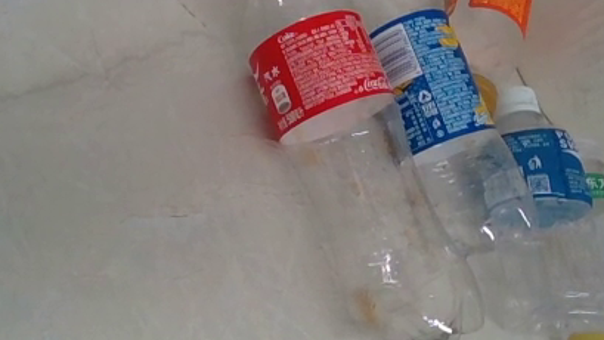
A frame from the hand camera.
in this photo, which way does the blue-capped bottle @ x=470, y=175 have to slide to end up at the red label @ x=319, y=64: right or left? Format: JSON
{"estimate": "left"}

Is the red label @ x=319, y=64 narrow enough to fit between fingers that open to 4.5 in? Format: JSON
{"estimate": true}

To place the red label @ x=319, y=64 at the blue label @ x=417, y=48, which direction across the image would it travel, left or right? Format: JSON
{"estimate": "right"}

From what you can see on screen, is the blue-capped bottle @ x=470, y=175 up or down from the blue label @ x=417, y=48? Format: JSON
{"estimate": "down"}

From the red label @ x=319, y=64, is the red-capped bottle @ x=400, y=274 down or up in the frame? Format: JSON
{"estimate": "down"}

